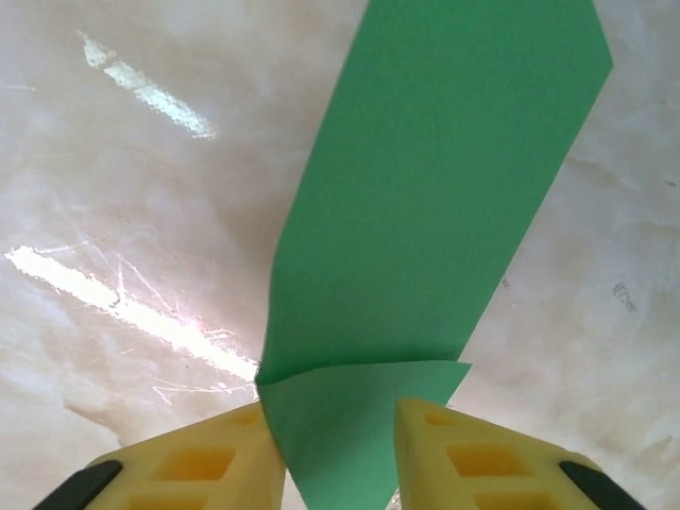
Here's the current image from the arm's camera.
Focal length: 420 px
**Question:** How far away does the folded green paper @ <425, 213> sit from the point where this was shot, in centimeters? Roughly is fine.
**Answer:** About 13 cm.

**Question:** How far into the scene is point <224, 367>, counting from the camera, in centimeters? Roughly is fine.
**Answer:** It's roughly 14 cm from the lens.

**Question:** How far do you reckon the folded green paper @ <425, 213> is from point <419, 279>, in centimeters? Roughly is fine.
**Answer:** Around 2 cm, point to point.

